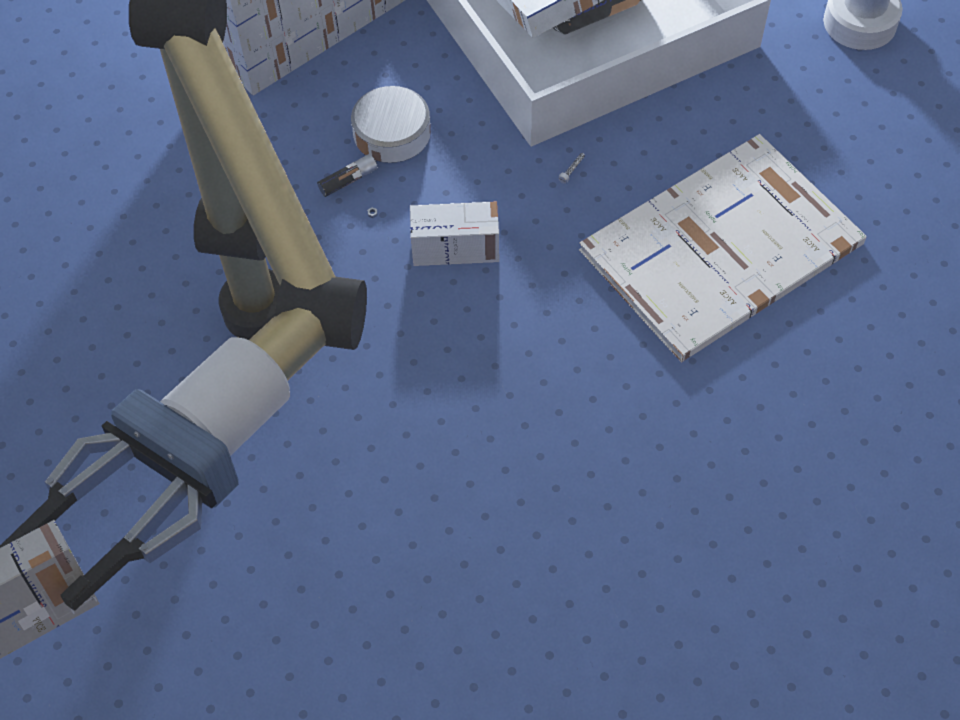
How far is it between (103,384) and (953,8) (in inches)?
41.08

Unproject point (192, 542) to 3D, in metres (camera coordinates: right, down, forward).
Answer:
(-0.266, 0.169, 1.280)

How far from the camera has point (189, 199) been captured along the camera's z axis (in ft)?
4.858

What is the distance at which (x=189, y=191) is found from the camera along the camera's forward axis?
148.6cm

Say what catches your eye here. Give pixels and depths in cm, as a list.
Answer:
- box [454, 233]: 138.9 cm
- battery [347, 175]: 147.2 cm

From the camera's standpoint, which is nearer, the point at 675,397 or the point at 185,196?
the point at 675,397

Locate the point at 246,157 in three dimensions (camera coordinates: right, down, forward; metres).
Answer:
(-0.176, -0.153, 1.042)

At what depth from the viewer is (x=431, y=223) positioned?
4.580ft

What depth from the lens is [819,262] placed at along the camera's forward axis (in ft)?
4.624

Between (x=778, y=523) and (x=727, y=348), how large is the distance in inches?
7.53

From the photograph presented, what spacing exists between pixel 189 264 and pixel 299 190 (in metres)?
0.144

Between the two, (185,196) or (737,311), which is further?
(185,196)

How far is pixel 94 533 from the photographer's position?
4.221 ft

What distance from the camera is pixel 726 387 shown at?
135.3cm

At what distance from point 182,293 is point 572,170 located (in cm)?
43.1

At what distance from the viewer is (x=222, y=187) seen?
3.927ft

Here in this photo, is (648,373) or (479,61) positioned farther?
(479,61)

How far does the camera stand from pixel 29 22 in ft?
5.299
